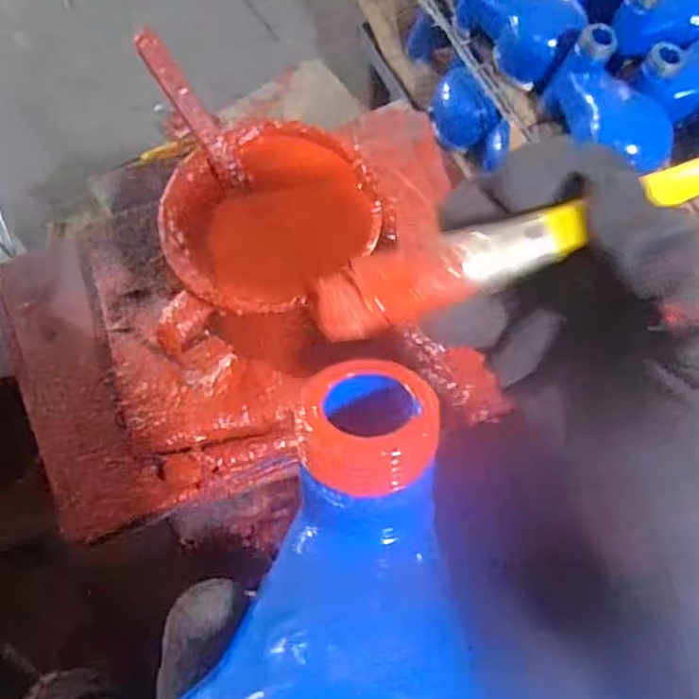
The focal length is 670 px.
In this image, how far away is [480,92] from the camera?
0.698 metres

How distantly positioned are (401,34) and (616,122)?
320 mm

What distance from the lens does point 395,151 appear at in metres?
0.533

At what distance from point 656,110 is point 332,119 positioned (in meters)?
0.439

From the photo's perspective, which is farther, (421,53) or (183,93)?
(421,53)

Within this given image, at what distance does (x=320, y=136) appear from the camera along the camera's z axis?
0.429 metres

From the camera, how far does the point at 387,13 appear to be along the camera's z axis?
0.800 metres

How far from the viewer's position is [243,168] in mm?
424

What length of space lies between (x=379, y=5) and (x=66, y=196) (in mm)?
456

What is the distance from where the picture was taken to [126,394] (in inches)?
17.65

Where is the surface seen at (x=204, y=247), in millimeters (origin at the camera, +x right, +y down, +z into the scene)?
(-88, -62, 407)

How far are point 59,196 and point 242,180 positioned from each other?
0.527 meters

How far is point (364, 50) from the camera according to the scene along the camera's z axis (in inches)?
32.21

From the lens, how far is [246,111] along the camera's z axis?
926 mm

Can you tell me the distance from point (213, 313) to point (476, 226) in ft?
0.725

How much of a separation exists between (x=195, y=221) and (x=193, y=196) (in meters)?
0.016

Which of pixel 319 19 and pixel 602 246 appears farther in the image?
pixel 319 19

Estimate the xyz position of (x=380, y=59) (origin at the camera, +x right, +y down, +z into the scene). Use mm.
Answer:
(37, -348, 803)

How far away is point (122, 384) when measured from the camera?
1.480ft

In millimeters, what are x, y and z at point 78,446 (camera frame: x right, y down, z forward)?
(-192, 69, 474)

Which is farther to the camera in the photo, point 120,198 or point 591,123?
point 591,123

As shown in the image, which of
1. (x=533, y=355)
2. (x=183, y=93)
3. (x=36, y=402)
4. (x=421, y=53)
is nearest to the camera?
(x=533, y=355)

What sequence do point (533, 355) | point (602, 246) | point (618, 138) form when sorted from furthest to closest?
1. point (618, 138)
2. point (533, 355)
3. point (602, 246)
